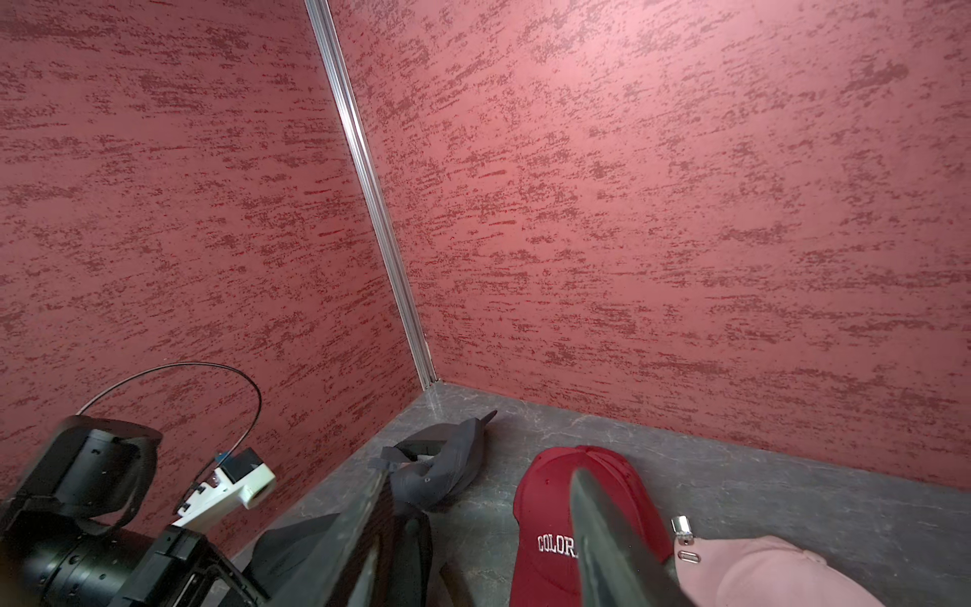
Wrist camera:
The gap from the gripper tips to the pink cap at (760, 572) is around 0.394 meters.
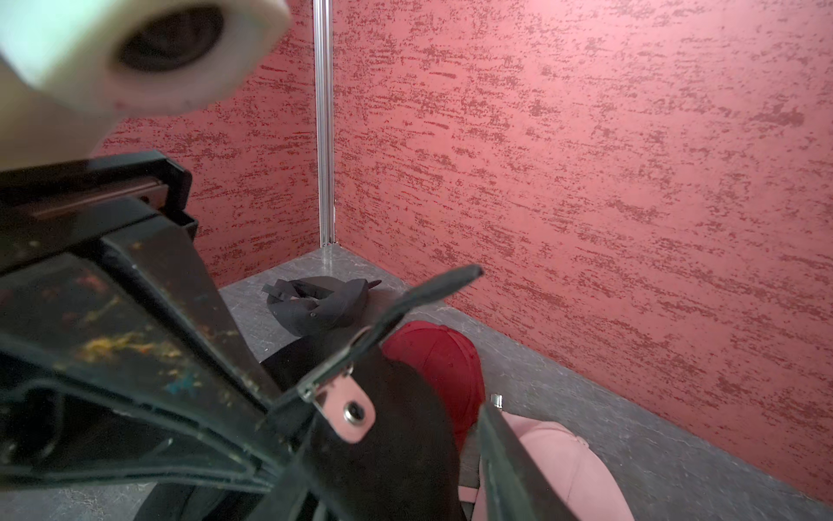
The gap from the gripper tips to the dark red cap at (429, 346) is around 0.366 meters.
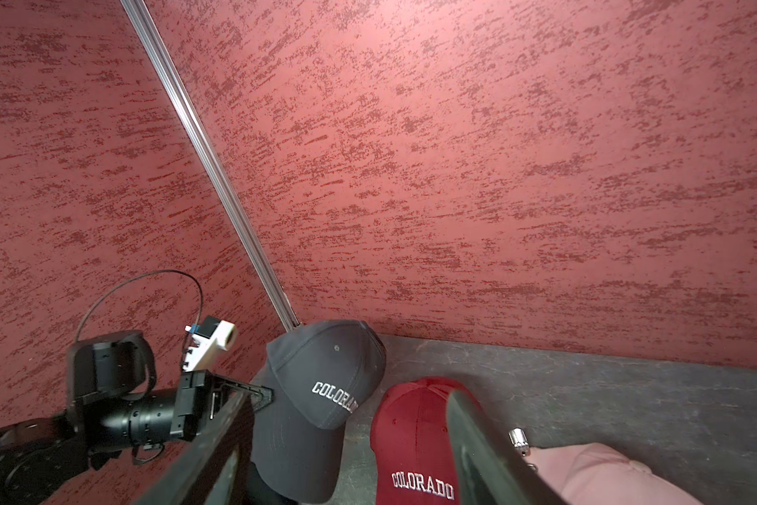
The gap from the gripper tips to the pink fabric cap at (590, 474) is around 0.357 meters.
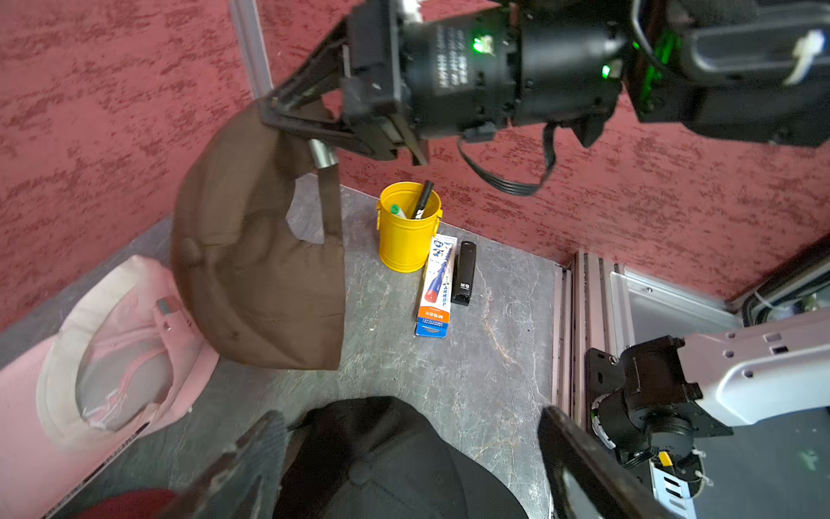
The gap from the gripper tips to the yellow bucket at (404, 235) is around 0.369 meters.
